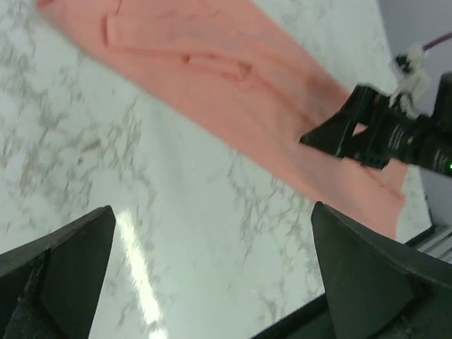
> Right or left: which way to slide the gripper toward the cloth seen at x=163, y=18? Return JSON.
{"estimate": "left"}
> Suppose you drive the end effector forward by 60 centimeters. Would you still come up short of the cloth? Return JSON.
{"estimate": false}
